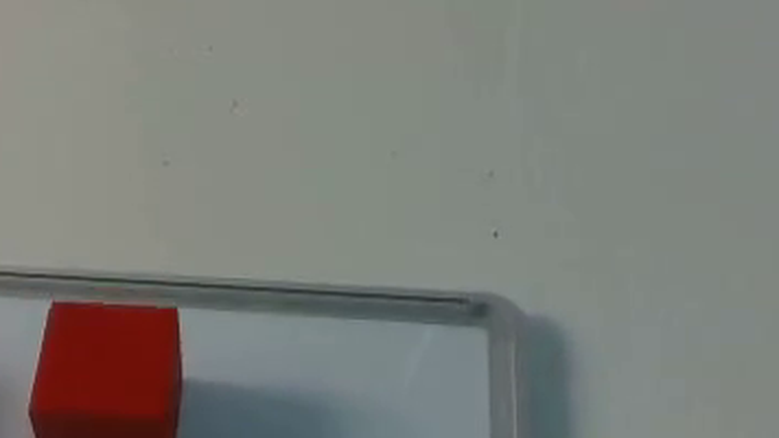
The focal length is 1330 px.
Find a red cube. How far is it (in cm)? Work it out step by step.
Pixel: (106, 395)
Endpoints: (34, 386), (180, 396)
Apparent span = sqrt((180 - 34)^2 + (396 - 386)^2) = 146 px
Physical span: about 5.3 cm
Depth = focal length * physical span / apparent span = 1330 * 5.3 / 146 = 48.3 cm
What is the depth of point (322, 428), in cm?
52.7
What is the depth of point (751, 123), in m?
0.62
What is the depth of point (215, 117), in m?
0.64
